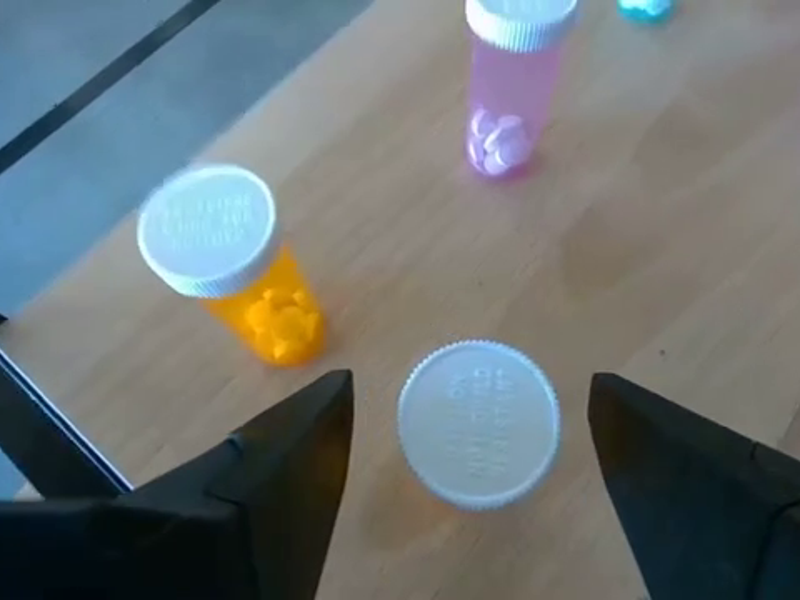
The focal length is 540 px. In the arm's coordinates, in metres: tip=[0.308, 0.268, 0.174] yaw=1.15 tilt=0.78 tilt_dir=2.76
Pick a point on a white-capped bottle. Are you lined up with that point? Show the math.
White-capped bottle: at (477, 422)
Going straight down, the gripper lands at: (483, 398)
Gap right in the picture ≈ -0.002 m
Gap up in the picture ≈ -0.010 m
Picture right, in the arm's axes = (cos(yaw), sin(yaw)) = (cos(1.15), sin(1.15)) = (0.408, 0.913)
Picture up, in the arm's axes = (-sin(yaw), cos(yaw)) = (-0.913, 0.408)
Move = gap right × picture right + gap up × picture up = -0.002 × (0.408, 0.913) + (-0.010) × (-0.913, 0.408) = (0.008, -0.006) m
Target = tip + move = (0.308, 0.268) + (0.008, -0.006) = (0.316, 0.262) m
Length of the move = √(0.008² + (-0.006)²) = 0.010 m
Lined up (within 0.02 m)? 0.010 < 0.02, so yes
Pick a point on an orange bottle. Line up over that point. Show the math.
Orange bottle: at (240, 275)
Going straight down, the gripper lands at: (483, 398)
Gap right in the picture ≈ -0.045 m
Gap up in the picture ≈ 0.018 m
Picture right, in the arm's axes = (cos(yaw), sin(yaw)) = (cos(1.15), sin(1.15)) = (0.408, 0.913)
Picture up, in the arm's axes = (-sin(yaw), cos(yaw)) = (-0.913, 0.408)
Move = gap right × picture right + gap up × picture up = -0.045 × (0.408, 0.913) + 0.018 × (-0.913, 0.408) = (-0.035, -0.034) m
Target = tip + move = (0.308, 0.268) + (-0.035, -0.034) = (0.273, 0.234) m
Length of the move = √((-0.035)² + (-0.034)²) = 0.049 m
Already lined up (within 0.02 m)? 0.049 ≥ 0.02, so no
